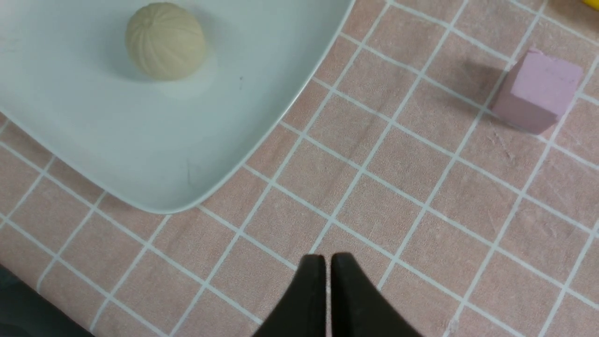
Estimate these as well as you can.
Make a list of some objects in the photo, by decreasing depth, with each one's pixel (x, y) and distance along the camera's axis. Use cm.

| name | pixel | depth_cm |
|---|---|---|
| white plate | [68, 79] | 31.1 |
| beige round object | [164, 40] | 27.3 |
| pink block | [536, 92] | 25.6 |

